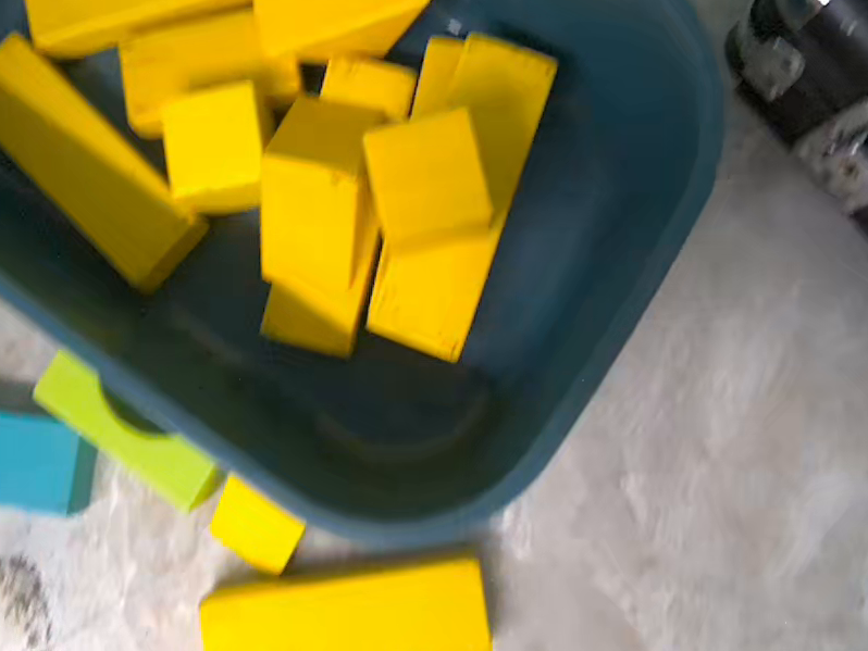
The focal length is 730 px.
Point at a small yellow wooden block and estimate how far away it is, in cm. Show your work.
Position in the image: (62, 144)
Edges: (48, 195), (116, 130)
Span in pixels = sqrt((116 - 48)^2 + (195 - 130)^2) = 94 px
True span: about 3.1 cm
Distance from the camera = focal length * true span / span in pixels = 730 * 3.1 / 94 = 24.1 cm
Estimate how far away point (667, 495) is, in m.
0.242
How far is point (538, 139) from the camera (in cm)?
25.0
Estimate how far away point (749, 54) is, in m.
0.225
